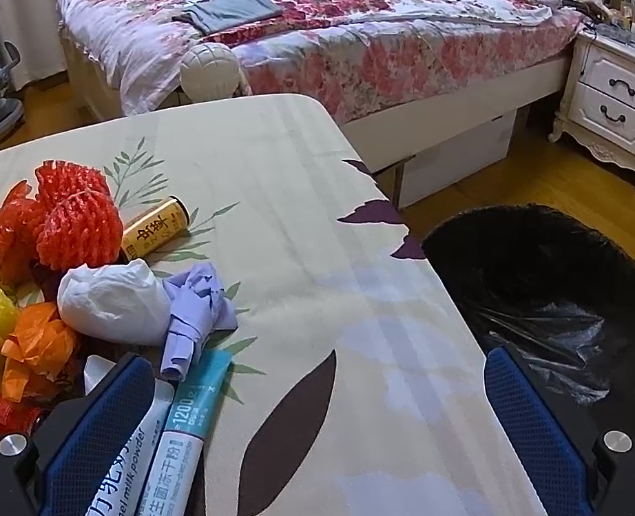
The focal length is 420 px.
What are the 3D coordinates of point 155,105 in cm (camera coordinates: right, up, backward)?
(-26.6, 24.7, -62.5)

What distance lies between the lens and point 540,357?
0.380m

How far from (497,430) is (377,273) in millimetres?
114

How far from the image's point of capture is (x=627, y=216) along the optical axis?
130.2cm

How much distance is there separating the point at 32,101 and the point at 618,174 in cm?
324.8

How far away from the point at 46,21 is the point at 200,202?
2.748 meters

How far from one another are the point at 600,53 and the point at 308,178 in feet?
5.535

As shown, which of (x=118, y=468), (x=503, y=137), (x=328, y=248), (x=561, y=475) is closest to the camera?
(x=561, y=475)

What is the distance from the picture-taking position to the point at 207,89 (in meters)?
0.572

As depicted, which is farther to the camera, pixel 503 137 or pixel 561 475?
pixel 503 137

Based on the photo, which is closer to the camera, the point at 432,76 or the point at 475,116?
the point at 432,76

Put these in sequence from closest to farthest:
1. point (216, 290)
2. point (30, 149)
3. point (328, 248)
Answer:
point (216, 290), point (328, 248), point (30, 149)

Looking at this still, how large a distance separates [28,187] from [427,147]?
3.387ft

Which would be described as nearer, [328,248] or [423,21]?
[328,248]

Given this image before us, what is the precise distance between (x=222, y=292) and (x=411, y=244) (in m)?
0.126

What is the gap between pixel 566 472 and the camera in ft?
0.208

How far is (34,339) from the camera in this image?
0.156 metres

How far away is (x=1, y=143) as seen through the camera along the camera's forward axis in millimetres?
1707

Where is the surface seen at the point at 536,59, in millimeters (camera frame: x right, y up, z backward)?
(780, 693, -1235)

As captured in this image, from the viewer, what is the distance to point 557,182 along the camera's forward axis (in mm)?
1446

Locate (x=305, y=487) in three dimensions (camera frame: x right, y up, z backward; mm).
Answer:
(-5, -95, -157)

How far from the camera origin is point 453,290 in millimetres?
399

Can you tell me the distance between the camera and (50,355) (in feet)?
0.513
